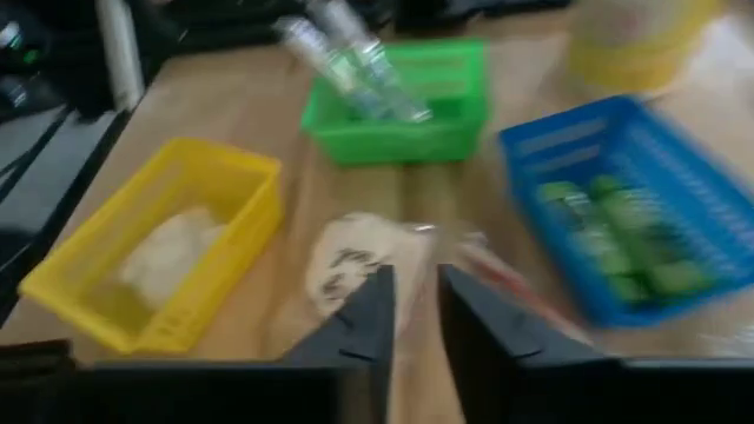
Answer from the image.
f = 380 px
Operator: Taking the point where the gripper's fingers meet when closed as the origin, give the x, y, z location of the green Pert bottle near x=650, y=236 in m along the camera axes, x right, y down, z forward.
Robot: (0.160, -0.003, 0.134)
